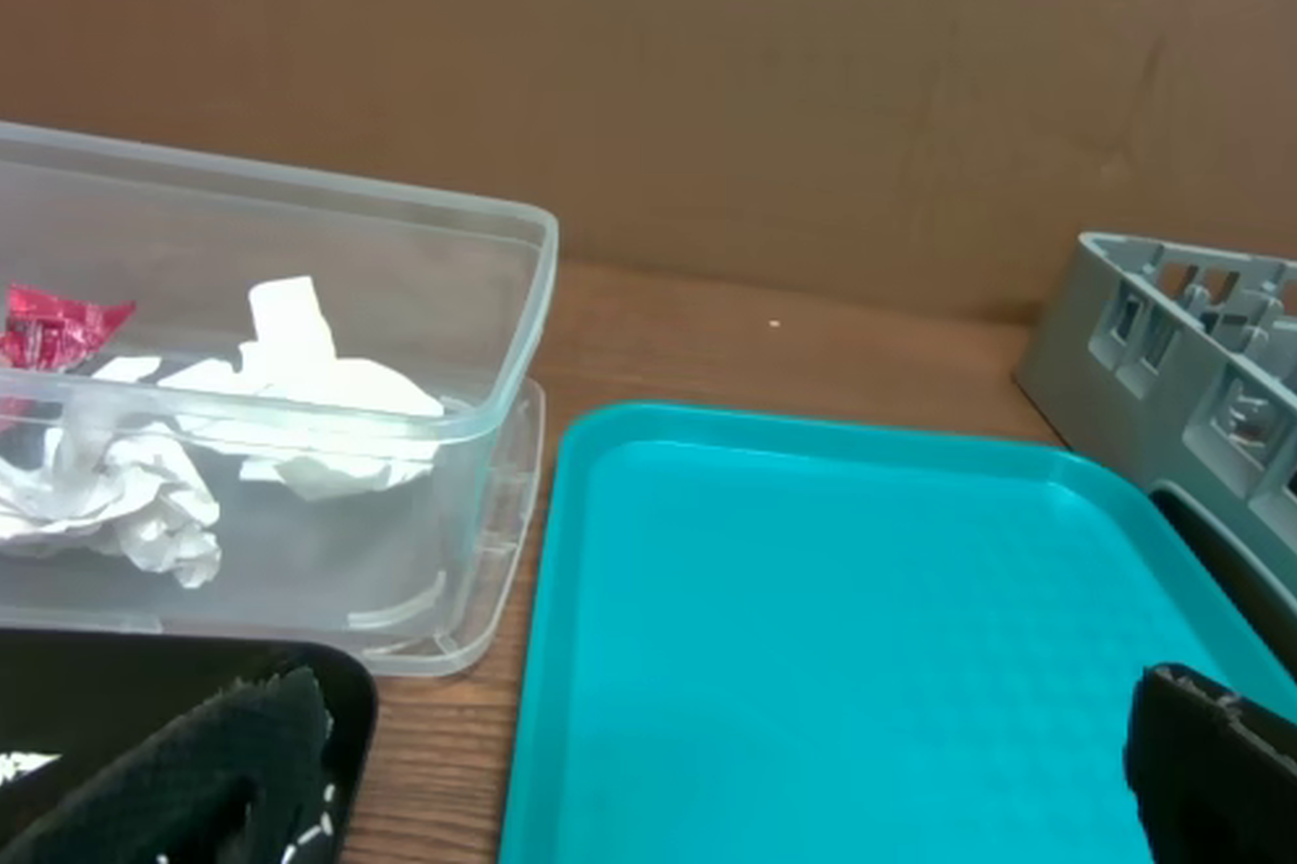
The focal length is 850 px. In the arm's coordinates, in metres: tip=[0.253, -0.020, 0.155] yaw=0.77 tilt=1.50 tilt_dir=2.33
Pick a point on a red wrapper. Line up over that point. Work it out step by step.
Red wrapper: at (61, 330)
Where the gripper would land: below the picture
Gap right in the picture ≈ -0.259 m
Gap up in the picture ≈ 0.250 m
Picture right, in the arm's axes = (cos(yaw), sin(yaw)) = (cos(0.77), sin(0.77)) = (0.718, 0.696)
Picture up, in the arm's axes = (-sin(yaw), cos(yaw)) = (-0.696, 0.718)
Move = gap right × picture right + gap up × picture up = -0.259 × (0.718, 0.696) + 0.250 × (-0.696, 0.718) = (-0.360, -0.001) m
Target = tip + move = (0.253, -0.020) + (-0.360, -0.001) = (-0.107, -0.021) m
Distance to move = √((-0.360)² + (-0.001)²) = 0.360 m
Lined up before moving (within 0.02 m)? 0.360 ≥ 0.02, so no
